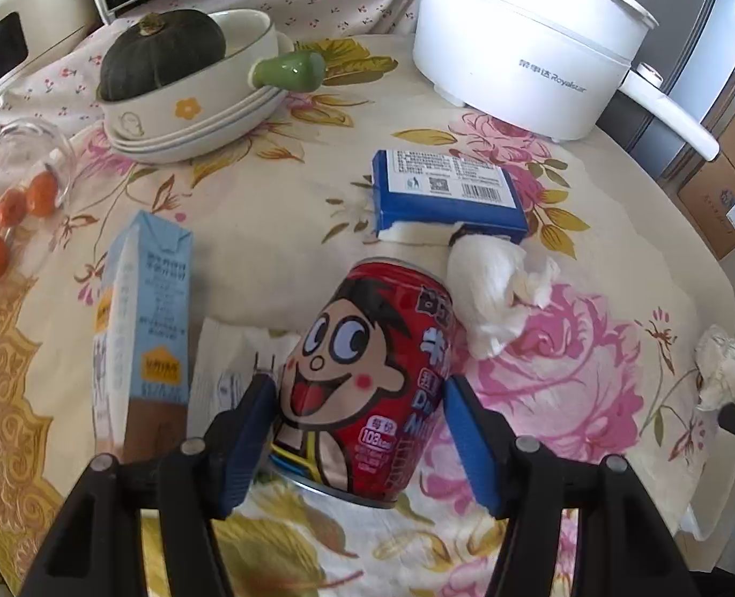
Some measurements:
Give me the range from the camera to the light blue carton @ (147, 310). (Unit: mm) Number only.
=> 116
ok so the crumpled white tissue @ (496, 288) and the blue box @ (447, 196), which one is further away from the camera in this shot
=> blue box
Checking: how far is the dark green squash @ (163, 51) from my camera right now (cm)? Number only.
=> 13.7
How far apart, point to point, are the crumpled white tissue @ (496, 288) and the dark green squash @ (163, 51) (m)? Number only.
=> 0.247
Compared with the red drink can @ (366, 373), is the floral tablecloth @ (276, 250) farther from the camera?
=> yes
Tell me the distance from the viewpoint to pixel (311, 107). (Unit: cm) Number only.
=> 24.2
